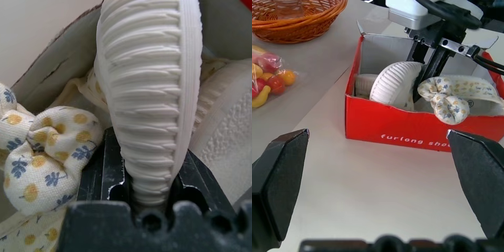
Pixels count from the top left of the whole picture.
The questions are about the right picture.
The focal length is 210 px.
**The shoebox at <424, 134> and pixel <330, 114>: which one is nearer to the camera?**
The shoebox at <424, 134>.

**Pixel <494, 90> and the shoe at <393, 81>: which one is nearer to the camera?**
The shoe at <393, 81>.

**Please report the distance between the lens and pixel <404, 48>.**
31.8 cm.

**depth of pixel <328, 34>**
47.0 cm.

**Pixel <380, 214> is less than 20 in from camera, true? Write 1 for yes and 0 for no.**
1

